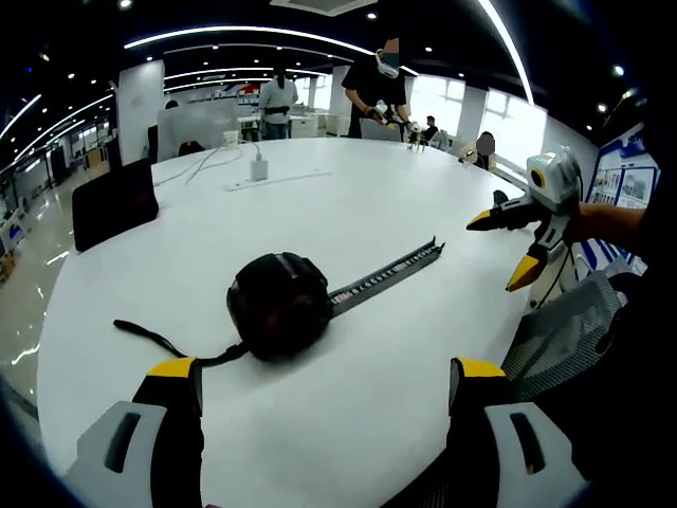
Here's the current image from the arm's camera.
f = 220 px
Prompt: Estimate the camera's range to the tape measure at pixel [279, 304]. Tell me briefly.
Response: About 6.0 in from the camera.

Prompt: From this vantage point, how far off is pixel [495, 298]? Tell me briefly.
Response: Close to 11.1 in.

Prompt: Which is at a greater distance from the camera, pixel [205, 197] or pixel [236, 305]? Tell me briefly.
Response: Pixel [205, 197].

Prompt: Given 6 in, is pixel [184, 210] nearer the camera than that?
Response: no

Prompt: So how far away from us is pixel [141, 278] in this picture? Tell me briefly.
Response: 9.3 in.

